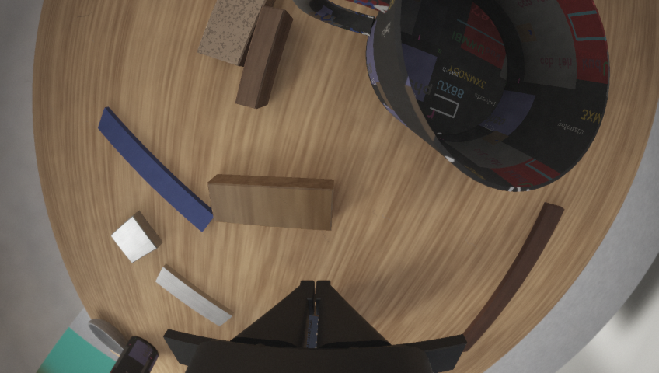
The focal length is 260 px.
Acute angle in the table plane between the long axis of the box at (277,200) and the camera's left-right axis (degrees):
2
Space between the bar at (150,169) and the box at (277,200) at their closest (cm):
0.6
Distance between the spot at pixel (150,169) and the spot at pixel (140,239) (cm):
6.7
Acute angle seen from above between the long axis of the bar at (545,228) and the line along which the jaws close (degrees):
79
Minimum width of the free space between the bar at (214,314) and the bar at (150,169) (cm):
6.8
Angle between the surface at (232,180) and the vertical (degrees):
1
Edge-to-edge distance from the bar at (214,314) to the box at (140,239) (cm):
1.8
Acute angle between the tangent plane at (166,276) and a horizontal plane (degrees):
1
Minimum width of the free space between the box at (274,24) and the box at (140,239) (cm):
13.4
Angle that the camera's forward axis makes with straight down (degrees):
24
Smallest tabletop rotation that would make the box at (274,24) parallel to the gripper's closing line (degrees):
71
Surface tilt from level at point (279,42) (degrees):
90
